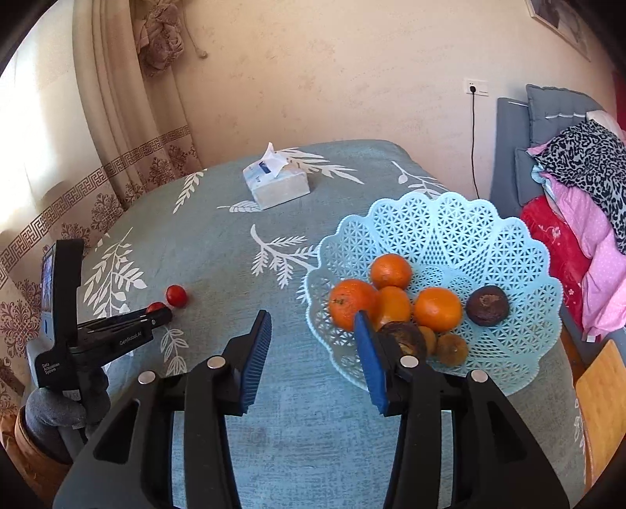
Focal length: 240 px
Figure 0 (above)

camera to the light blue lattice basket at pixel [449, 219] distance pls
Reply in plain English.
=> Roughly 226 millimeters.
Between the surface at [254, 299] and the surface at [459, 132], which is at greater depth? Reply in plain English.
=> The surface at [459, 132] is the farther one.
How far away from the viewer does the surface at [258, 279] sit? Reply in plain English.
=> 271 millimeters or so.
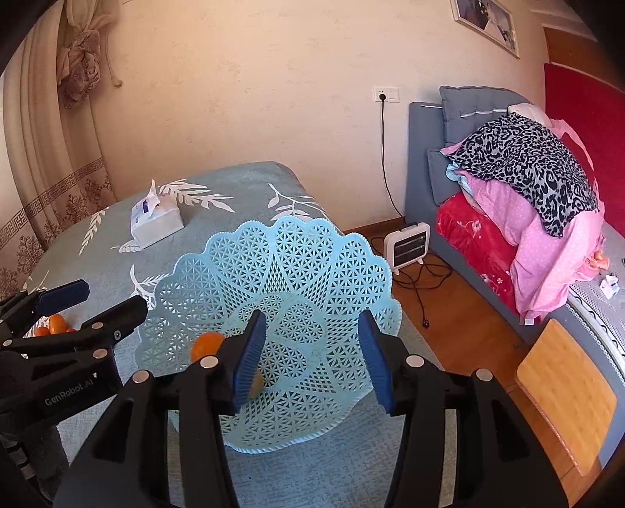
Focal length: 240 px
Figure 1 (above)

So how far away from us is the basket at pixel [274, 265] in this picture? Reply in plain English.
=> I'd say 254 millimeters.
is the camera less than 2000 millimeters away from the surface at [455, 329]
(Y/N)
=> Y.
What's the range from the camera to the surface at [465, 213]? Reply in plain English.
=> Its depth is about 1058 millimeters.
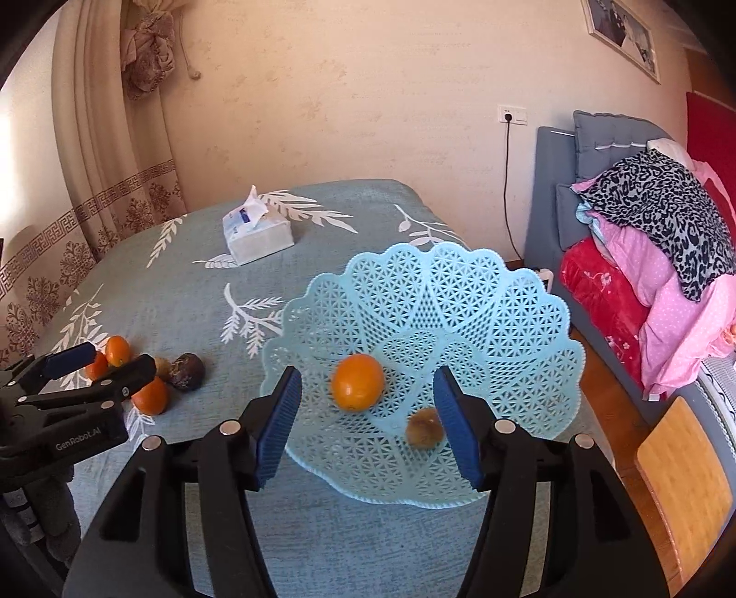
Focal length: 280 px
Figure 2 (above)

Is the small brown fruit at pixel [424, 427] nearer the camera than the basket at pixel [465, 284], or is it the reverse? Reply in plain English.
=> The small brown fruit is nearer.
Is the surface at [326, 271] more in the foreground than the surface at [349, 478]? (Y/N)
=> N.
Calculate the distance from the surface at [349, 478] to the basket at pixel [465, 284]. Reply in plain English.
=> I'd say 185 millimeters.
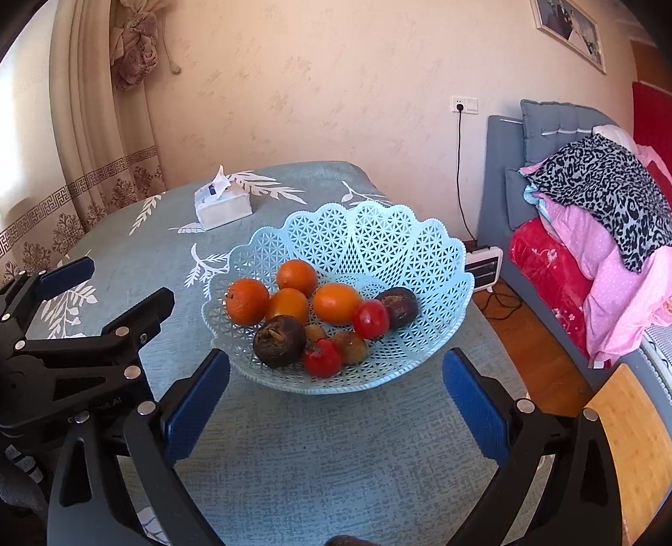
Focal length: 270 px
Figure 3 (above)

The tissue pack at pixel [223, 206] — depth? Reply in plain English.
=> It's roughly 404 millimeters from the lens.
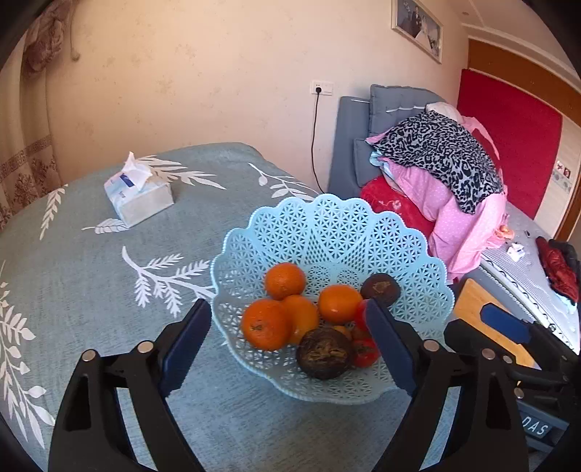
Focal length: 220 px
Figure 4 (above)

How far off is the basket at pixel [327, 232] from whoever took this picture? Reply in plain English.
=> Maybe 262 millimeters.
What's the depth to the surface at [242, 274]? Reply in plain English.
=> It's about 206 millimeters away.
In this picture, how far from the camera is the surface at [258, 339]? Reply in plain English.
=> About 143 millimeters from the camera.
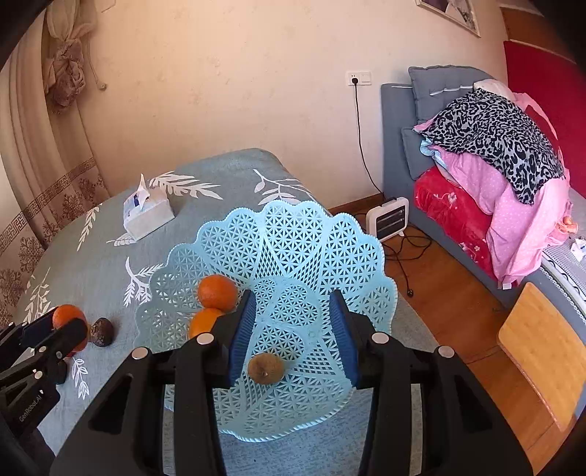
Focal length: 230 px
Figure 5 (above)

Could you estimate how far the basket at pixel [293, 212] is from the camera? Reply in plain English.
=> It's about 228 millimeters away.
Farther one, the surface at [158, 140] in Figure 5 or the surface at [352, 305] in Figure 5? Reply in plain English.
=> Probably the surface at [158, 140] in Figure 5.
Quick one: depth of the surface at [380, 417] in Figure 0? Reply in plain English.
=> I'd estimate 140 millimeters.
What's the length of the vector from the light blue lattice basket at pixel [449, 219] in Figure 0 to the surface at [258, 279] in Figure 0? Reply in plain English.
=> About 224 millimeters apart.
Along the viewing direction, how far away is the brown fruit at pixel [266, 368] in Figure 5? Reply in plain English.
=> It's about 142 millimeters away.
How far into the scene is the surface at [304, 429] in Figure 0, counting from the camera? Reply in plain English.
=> The camera is 143 millimeters from the surface at [304, 429] in Figure 0.
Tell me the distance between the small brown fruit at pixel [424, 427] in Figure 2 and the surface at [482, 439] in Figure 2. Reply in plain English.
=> Approximately 96 millimeters.
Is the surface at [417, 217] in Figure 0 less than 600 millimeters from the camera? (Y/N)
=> Y.
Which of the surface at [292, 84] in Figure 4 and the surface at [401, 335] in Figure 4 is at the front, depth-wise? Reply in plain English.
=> Pretty sure it's the surface at [401, 335] in Figure 4.
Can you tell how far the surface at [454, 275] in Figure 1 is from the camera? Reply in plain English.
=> Roughly 1214 millimeters from the viewpoint.
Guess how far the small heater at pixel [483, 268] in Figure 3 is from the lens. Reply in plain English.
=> 1196 millimeters.
